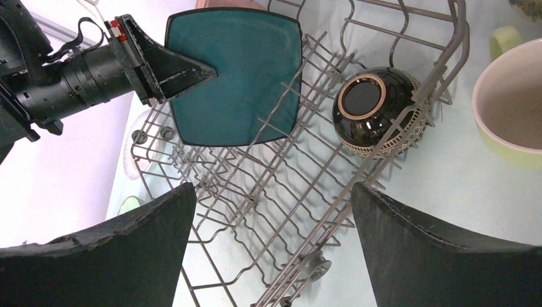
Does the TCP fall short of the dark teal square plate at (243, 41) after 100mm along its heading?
Yes

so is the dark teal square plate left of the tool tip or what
Yes

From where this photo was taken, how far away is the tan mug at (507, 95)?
233mm

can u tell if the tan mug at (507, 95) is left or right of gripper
Right

